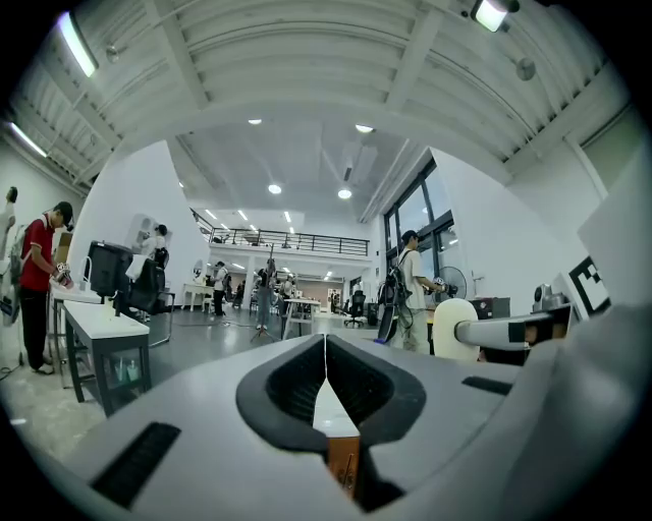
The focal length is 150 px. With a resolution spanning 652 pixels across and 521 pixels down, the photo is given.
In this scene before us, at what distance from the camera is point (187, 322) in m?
2.36

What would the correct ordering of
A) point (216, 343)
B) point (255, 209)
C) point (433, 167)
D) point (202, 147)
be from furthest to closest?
1. point (255, 209)
2. point (202, 147)
3. point (433, 167)
4. point (216, 343)

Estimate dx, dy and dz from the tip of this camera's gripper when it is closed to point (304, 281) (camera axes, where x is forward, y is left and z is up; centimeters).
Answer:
(836.8, 113.4, -115.3)

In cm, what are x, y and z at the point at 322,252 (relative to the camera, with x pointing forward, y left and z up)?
(680.0, 8.3, 30.9)

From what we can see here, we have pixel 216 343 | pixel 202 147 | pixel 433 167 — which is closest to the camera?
pixel 216 343

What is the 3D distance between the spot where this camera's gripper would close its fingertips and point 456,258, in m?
3.87

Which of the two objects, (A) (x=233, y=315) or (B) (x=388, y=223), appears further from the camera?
(B) (x=388, y=223)

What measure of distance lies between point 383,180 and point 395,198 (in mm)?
870

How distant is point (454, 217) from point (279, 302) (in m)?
3.76

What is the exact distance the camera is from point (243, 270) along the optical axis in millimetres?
7285

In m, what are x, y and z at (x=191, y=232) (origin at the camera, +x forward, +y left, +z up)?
(3.533, 3.772, 0.776)

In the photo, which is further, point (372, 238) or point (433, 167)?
point (372, 238)

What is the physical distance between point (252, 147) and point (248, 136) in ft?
1.36

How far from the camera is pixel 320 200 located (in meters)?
6.77

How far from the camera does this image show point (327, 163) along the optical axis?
16.442 feet

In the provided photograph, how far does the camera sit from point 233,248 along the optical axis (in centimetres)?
637.5

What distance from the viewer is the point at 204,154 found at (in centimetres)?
453.8

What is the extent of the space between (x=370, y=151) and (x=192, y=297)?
692.1 cm

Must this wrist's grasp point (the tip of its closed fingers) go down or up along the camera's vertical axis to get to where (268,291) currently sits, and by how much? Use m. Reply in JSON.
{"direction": "down", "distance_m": 0.595}

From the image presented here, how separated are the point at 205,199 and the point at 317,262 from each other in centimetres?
706.6

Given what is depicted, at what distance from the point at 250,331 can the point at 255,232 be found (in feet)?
18.81

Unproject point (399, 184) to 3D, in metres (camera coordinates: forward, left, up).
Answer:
(4.395, -2.437, 2.433)

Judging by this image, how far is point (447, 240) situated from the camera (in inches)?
119.65

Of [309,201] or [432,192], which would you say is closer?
[432,192]

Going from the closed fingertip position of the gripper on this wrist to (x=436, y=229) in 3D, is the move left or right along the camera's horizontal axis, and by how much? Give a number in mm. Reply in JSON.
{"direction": "right", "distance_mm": 2783}

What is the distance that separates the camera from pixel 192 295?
3434 millimetres

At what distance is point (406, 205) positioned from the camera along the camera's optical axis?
4752 mm
